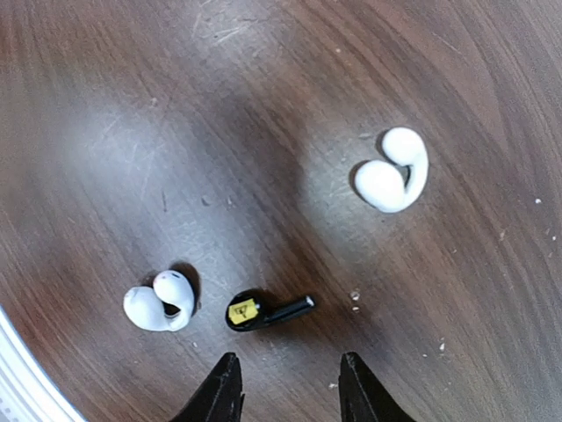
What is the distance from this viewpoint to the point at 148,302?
0.099 meters

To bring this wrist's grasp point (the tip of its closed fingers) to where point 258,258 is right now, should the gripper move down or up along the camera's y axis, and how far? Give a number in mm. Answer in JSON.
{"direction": "up", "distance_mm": 37}

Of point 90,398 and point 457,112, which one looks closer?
point 457,112

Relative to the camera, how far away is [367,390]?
0.066 metres

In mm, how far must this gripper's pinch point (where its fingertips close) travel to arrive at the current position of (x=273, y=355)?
20

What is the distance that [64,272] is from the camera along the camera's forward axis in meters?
0.112

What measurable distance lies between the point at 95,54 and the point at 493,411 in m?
0.267

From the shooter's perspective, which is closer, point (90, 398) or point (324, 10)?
point (324, 10)

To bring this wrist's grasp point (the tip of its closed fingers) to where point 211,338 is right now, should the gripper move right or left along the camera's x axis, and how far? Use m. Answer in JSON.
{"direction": "left", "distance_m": 0.032}

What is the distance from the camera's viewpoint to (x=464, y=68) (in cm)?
9.2

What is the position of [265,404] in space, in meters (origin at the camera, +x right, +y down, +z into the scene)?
(-0.009, 0.088, 0.114)

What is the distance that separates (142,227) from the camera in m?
0.107

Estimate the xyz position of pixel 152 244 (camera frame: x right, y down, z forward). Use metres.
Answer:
(-0.052, 0.014, 0.107)

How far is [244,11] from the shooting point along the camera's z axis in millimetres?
94

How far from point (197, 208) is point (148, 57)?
0.063m

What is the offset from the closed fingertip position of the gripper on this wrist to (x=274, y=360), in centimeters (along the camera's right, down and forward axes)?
(-0.6, 0.7, 1.9)

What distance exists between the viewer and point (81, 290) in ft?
0.370

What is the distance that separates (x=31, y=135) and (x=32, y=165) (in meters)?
0.015

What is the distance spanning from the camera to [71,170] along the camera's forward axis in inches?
4.16

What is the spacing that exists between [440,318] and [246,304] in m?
0.078

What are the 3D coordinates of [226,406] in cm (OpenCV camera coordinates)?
(-1.8, 5.9, 7.4)

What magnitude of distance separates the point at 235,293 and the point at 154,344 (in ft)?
0.158

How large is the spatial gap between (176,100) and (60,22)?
8.8 centimetres

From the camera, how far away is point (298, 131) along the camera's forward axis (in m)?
0.099

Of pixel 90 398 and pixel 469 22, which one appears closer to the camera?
pixel 469 22
